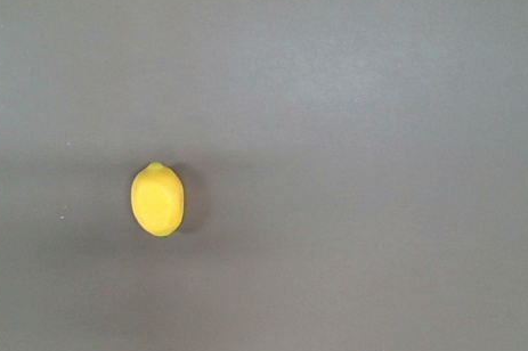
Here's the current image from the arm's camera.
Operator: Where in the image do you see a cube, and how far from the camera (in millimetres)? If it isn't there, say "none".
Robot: none
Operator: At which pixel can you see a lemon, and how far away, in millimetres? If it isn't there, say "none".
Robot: (x=157, y=198), 521 millimeters
